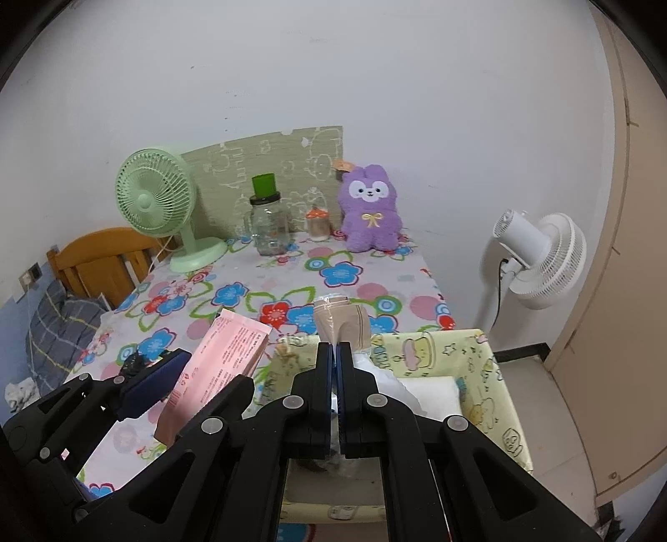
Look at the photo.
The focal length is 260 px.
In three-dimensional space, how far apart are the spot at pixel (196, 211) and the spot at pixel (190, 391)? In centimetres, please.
71.1 centimetres.
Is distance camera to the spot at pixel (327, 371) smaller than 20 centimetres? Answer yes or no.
Yes.
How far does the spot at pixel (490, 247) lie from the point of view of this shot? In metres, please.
0.711 metres.
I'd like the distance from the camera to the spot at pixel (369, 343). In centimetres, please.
13.6 centimetres.
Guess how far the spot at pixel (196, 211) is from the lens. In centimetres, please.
67.8 centimetres.
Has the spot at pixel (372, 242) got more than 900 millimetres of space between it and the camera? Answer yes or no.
No.
